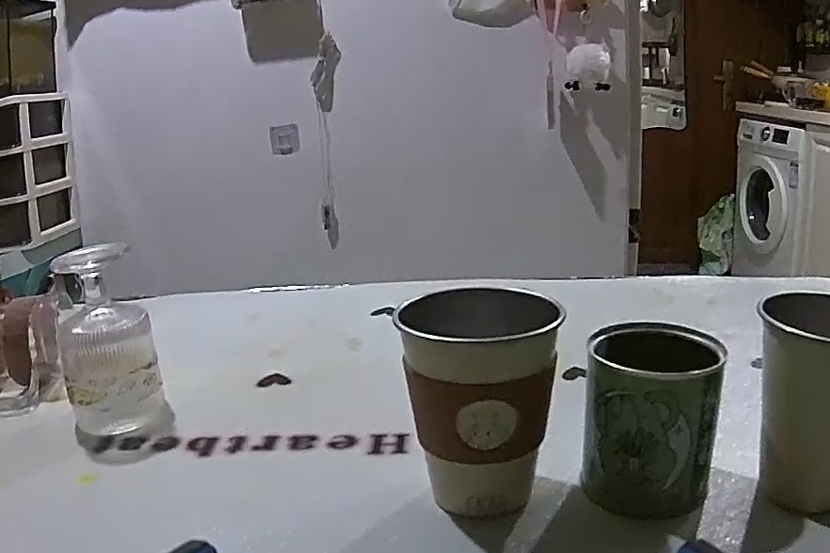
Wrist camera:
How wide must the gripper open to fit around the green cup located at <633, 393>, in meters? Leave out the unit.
0.066
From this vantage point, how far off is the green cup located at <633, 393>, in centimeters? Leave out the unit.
32.3
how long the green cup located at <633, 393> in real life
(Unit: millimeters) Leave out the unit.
105
